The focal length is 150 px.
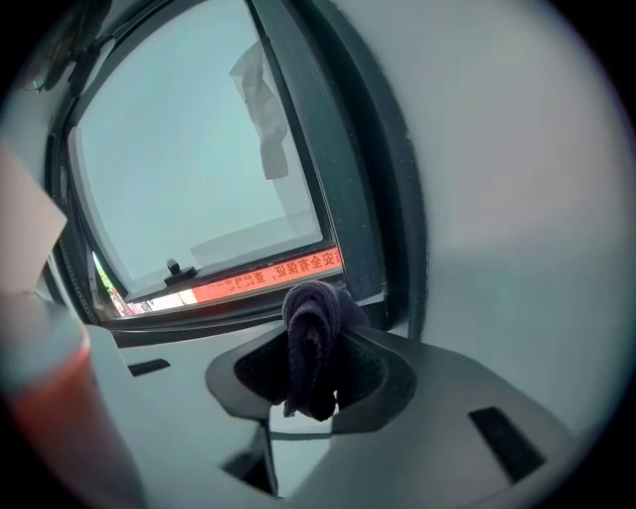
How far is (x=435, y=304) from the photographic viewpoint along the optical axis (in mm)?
101

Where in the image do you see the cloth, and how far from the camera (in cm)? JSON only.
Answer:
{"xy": [311, 348], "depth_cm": 7.7}

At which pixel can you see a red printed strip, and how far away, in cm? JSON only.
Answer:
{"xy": [257, 278], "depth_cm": 31.5}

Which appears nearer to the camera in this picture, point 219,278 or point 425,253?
point 425,253

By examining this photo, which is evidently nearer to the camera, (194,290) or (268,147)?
(268,147)

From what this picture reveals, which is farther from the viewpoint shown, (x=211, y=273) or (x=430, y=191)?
(x=211, y=273)

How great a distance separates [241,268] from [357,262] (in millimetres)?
267

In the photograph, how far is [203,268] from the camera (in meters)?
0.329

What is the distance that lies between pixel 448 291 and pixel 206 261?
446mm

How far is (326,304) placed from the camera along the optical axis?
82 millimetres

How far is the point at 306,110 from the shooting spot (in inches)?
3.40

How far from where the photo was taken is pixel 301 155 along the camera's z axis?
0.217 meters

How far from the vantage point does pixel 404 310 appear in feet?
0.392

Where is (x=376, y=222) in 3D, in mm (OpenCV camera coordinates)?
(51, -24, 120)

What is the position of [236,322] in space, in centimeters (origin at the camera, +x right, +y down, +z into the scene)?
(-8.8, 8.0, 14.5)

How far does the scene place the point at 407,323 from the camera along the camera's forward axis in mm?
118

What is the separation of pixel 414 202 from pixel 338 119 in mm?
81

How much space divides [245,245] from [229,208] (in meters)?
0.089

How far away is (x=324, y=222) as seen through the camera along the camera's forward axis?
10.64 inches
